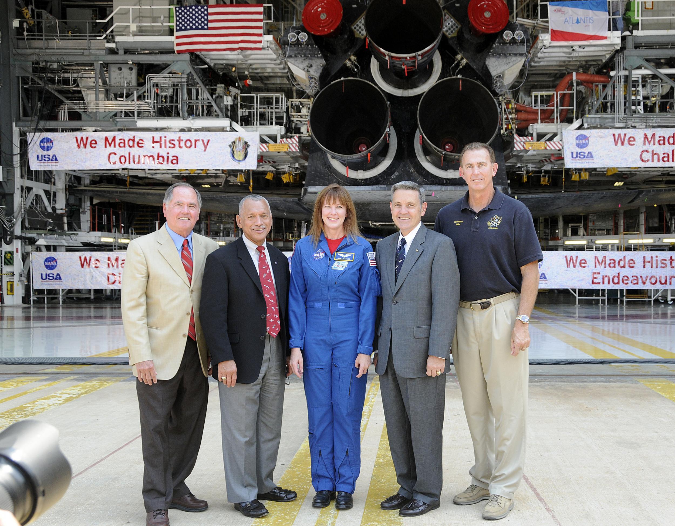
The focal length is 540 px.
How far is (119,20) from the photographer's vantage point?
15.1 meters

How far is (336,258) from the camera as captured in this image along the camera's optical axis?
10.6 ft

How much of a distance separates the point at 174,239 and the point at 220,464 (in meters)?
1.67

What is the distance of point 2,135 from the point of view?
15500 millimetres

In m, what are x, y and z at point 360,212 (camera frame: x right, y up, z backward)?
(0.39, 0.86, -9.18)

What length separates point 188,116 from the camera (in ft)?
45.2

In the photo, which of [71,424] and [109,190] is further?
[109,190]

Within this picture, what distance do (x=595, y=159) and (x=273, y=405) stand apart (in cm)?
1015

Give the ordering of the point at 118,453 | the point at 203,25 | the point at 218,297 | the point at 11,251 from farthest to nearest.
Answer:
the point at 11,251 > the point at 203,25 > the point at 118,453 > the point at 218,297

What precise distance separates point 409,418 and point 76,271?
529 inches

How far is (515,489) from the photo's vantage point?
3.04 metres

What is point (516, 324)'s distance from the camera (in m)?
3.06

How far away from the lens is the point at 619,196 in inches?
591

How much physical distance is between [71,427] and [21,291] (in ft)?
46.2

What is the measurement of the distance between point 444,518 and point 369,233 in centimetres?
1397

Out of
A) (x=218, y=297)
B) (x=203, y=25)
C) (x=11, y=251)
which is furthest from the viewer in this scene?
(x=11, y=251)

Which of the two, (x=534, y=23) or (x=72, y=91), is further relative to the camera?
(x=72, y=91)

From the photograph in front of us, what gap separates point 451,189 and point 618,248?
53.0ft

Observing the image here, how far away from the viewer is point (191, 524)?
292cm

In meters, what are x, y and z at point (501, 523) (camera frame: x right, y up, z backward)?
(0.87, -1.38, -2.85)

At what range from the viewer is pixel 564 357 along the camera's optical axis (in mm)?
7305

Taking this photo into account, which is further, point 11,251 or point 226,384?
point 11,251

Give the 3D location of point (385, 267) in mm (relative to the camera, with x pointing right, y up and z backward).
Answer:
(292, -29, -3256)
